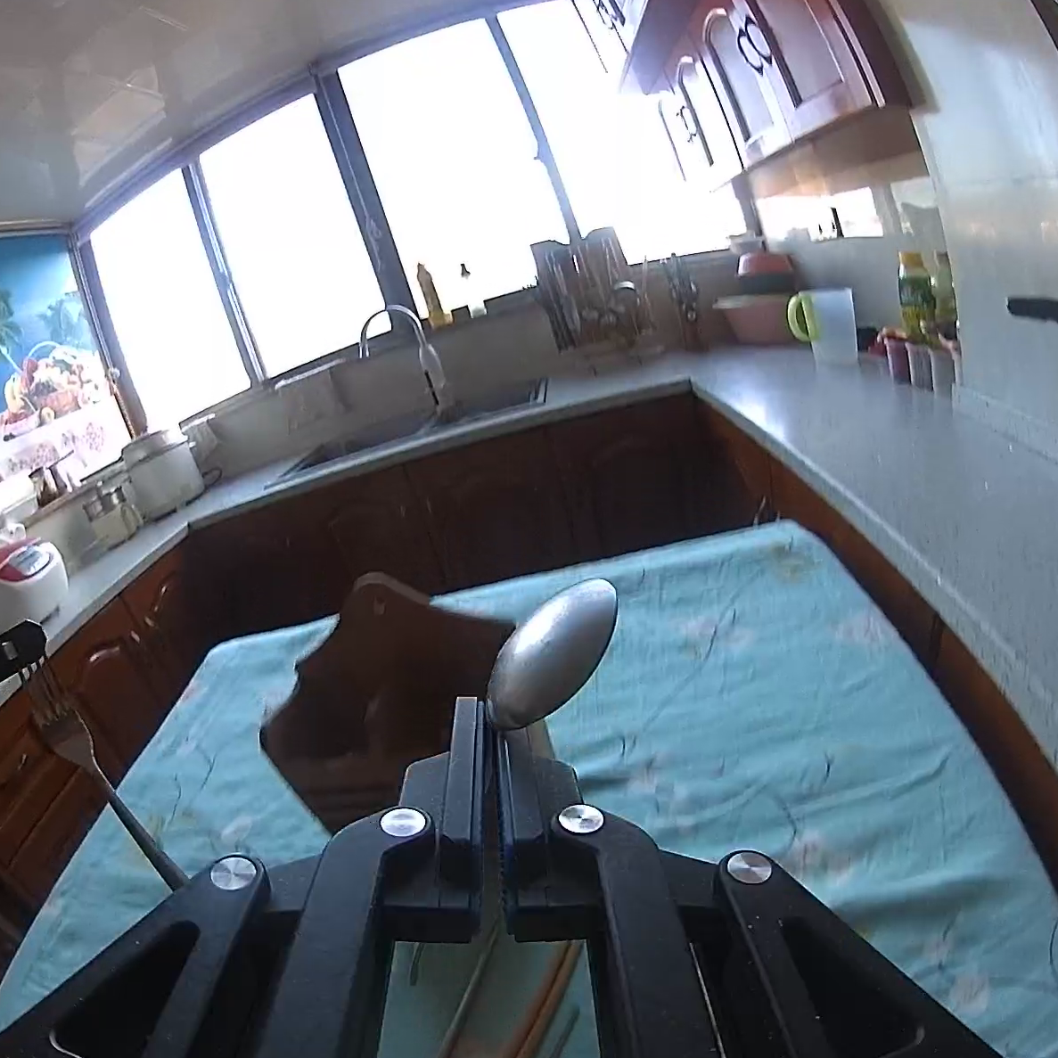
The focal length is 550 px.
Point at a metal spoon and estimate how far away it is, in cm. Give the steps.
Location: (556, 649)
Edges: (488, 718), (615, 591)
Size in pixels = √((615 - 488)² + (718 - 591)²) = 180 px
True size ≈ 3.7 cm
Distance = focal length · true size / size in pixels = 550 · 3.7 / 180 = 11.3 cm
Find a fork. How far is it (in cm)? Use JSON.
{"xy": [61, 725], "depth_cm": 19.7}
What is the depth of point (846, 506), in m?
0.47
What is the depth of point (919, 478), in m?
0.44
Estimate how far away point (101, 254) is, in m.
1.73
